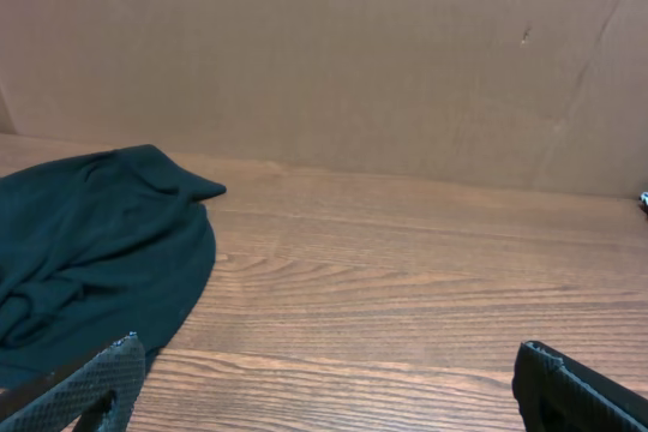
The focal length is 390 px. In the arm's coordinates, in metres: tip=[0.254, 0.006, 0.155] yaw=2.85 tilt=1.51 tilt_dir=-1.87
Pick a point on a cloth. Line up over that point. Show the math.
Cloth: pixel (82, 235)
Spot straight below the gripper: below the image
Offset right in the image ≈ -0.223 m
Offset up in the image ≈ 0.248 m
Image right, in the arm's axes = (cos(yaw), sin(yaw)) = (cos(2.85), sin(2.85)) = (-0.958, 0.287)
Image up, in the arm's axes = (-sin(yaw), cos(yaw)) = (-0.287, -0.958)
Move = offset right * image right + offset up * image up = -0.223 * (-0.958, 0.287) + 0.248 * (-0.287, -0.958) = (0.142, -0.302) m
Goal = tip + move = (0.254, 0.006) + (0.142, -0.302) = (0.396, -0.296) m
Length of the move = sqrt(0.142^2 + (-0.302)^2) = 0.334 m
Lined up before moving (within 0.02 m)? 0.334 >= 0.02, so no
